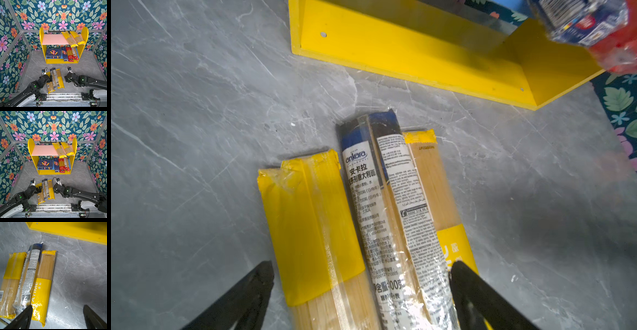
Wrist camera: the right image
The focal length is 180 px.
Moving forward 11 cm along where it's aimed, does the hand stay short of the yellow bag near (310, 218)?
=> No
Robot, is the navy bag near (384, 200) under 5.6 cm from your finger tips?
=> No
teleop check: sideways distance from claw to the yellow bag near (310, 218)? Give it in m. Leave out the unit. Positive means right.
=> -0.050
